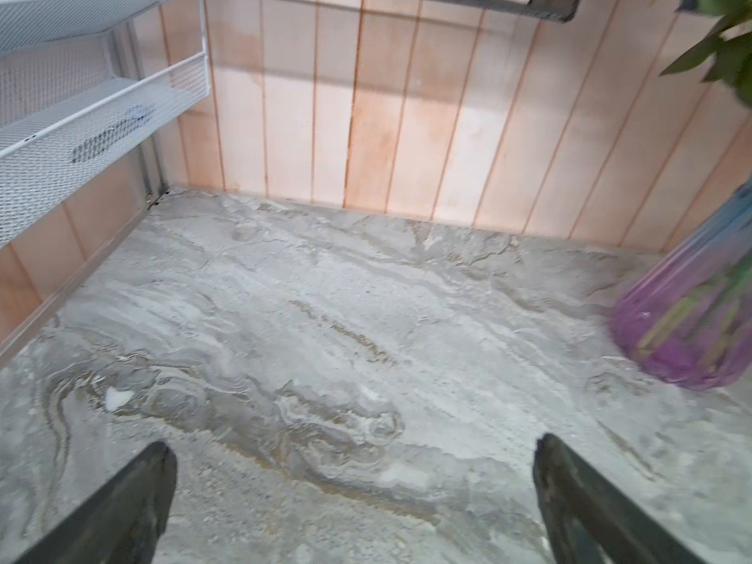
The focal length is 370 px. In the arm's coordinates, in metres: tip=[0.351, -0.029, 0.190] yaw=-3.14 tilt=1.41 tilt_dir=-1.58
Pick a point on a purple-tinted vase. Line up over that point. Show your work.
Purple-tinted vase: at (721, 272)
Where the gripper would land: below the picture
Gap right in the picture ≈ 0.299 m
Gap up in the picture ≈ 0.177 m
Picture right, in the arm's axes = (cos(yaw), sin(yaw)) = (cos(-3.14), sin(-3.14)) = (-1.000, -0.002)
Picture up, in the arm's axes = (-sin(yaw), cos(yaw)) = (0.002, -1.000)
Move = gap right · picture right + gap up · picture up = 0.299 · (-1.000, -0.002) + 0.177 · (0.002, -1.000) = (-0.299, -0.178) m
Target = tip + move = (0.351, -0.029) + (-0.299, -0.178) = (0.052, -0.207) m
Length of the move = √((-0.299)² + (-0.178)²) = 0.348 m
Lined up already (within 0.02 m)? 0.348 ≥ 0.02, so no
